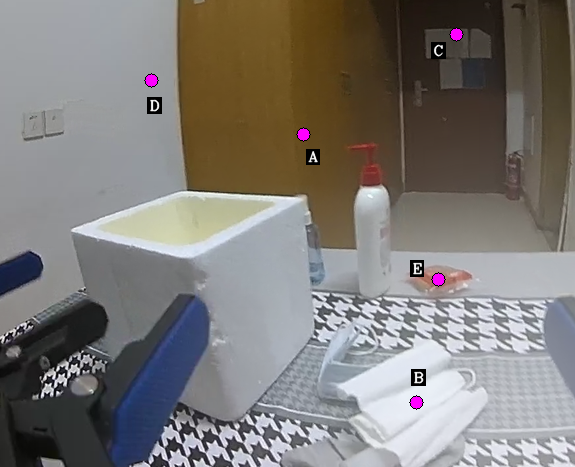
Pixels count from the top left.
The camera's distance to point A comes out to 1.68 meters.
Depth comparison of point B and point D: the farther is point D.
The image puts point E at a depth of 0.51 meters.
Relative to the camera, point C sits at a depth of 3.29 meters.
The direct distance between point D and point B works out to 1.67 meters.
